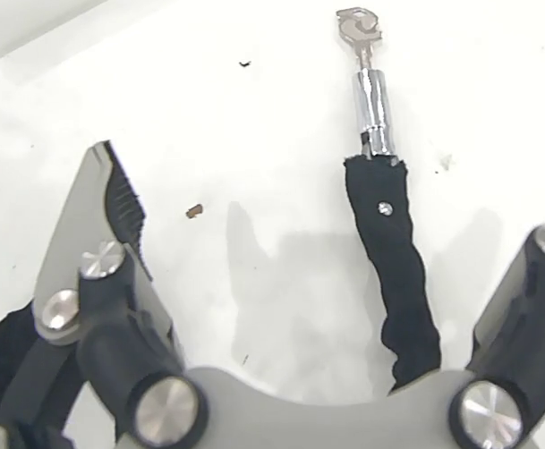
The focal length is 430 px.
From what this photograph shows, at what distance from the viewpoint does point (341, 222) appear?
0.22 metres

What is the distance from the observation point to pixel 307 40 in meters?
0.24

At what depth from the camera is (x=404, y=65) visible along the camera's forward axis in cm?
22.8

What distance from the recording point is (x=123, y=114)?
0.25m

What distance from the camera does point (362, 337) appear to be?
8.43 inches

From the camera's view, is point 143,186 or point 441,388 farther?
point 143,186

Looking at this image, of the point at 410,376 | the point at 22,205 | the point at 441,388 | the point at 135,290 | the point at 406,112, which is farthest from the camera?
the point at 22,205

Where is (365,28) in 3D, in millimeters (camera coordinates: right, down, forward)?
(51, -114, 234)

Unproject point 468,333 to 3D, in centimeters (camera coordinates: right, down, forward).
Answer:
(9.0, 5.2, 20.5)

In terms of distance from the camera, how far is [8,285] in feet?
0.81

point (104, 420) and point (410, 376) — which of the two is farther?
point (104, 420)

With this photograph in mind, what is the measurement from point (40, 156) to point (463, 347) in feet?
0.80

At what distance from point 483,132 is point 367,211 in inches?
3.13

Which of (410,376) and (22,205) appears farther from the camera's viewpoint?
(22,205)

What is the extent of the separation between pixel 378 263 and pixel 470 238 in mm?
49

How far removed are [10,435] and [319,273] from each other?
15.3 centimetres

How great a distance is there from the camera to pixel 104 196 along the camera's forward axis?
108 millimetres

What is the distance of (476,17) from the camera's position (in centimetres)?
22.3

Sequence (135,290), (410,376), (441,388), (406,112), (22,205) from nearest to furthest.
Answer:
(441,388) < (135,290) < (410,376) < (406,112) < (22,205)

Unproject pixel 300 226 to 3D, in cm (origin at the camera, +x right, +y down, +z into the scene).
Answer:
(1.2, 0.1, 22.6)

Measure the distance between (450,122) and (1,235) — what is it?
0.809ft

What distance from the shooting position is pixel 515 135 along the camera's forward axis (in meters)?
0.21

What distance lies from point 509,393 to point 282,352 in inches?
6.37
